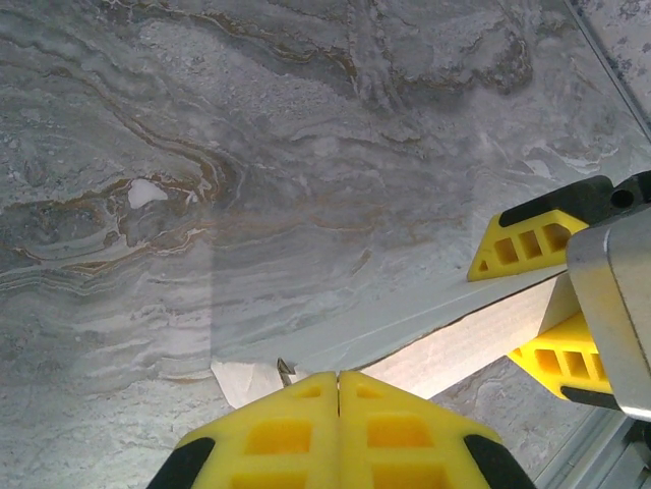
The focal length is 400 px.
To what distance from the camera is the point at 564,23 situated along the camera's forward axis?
51.1 cm

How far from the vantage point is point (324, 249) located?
0.916 feet

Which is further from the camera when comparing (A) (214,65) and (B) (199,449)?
(A) (214,65)

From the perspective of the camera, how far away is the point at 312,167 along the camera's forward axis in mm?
295

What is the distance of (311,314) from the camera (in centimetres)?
26.1

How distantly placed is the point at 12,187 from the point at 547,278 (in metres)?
0.264

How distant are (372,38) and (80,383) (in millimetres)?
346

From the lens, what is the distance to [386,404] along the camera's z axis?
0.073m

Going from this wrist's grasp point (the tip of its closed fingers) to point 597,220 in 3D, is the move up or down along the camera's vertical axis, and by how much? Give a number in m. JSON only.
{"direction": "up", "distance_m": 0.043}

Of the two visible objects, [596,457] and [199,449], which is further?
[596,457]

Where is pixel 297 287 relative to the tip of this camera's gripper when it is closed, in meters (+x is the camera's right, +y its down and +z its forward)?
(-0.023, -0.007, 0.170)

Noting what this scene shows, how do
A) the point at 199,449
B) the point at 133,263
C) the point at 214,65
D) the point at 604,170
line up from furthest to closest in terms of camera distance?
the point at 604,170, the point at 214,65, the point at 133,263, the point at 199,449

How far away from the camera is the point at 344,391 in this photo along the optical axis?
0.079 m

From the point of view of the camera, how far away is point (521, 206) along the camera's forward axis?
155mm

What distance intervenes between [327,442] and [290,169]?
0.796 ft

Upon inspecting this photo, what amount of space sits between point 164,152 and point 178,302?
9.7 centimetres

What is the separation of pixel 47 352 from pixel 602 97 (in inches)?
24.21

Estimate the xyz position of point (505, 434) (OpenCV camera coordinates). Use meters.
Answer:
(0.128, 0.139, 0.290)

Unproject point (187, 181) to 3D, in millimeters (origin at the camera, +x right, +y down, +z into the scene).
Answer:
(-91, -40, 254)

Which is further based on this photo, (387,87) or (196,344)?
(387,87)

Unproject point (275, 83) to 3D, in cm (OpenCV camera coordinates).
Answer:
(-4.2, -12.4, 30.4)

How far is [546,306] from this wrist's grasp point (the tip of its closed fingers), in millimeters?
96

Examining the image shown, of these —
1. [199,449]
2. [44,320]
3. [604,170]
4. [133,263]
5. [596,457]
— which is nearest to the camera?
[199,449]

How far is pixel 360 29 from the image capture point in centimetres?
35.8

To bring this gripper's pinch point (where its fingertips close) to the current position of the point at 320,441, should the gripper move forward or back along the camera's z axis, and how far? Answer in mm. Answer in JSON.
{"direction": "back", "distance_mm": 31}

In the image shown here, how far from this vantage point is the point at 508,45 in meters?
0.444

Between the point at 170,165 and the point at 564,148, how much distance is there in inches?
15.73
